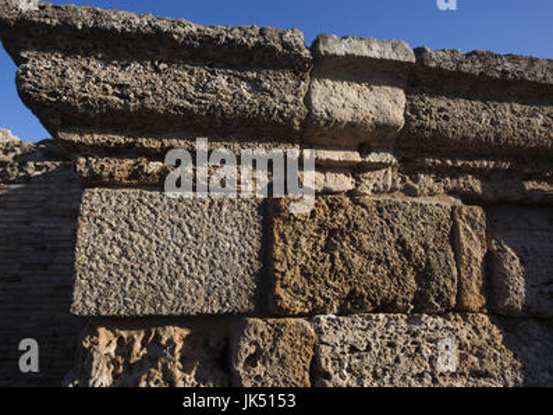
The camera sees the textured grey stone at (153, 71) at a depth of 1.37 m.
